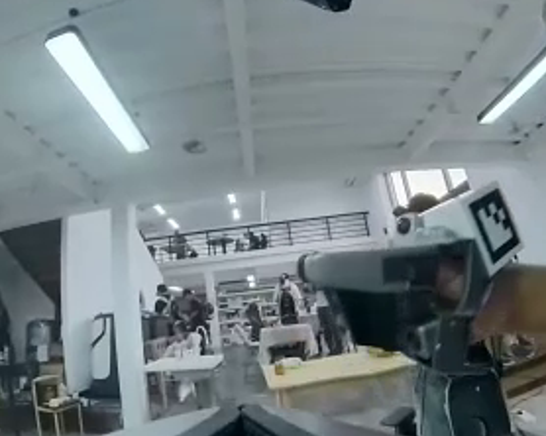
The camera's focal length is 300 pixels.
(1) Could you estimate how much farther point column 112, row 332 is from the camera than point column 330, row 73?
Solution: around 0.9 meters
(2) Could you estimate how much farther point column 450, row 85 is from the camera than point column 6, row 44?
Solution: around 1.2 meters
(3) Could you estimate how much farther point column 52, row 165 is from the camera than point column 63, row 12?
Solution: around 1.1 meters
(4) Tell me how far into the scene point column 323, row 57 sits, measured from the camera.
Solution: around 2.1 meters
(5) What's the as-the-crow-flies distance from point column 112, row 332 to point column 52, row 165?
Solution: around 2.1 meters
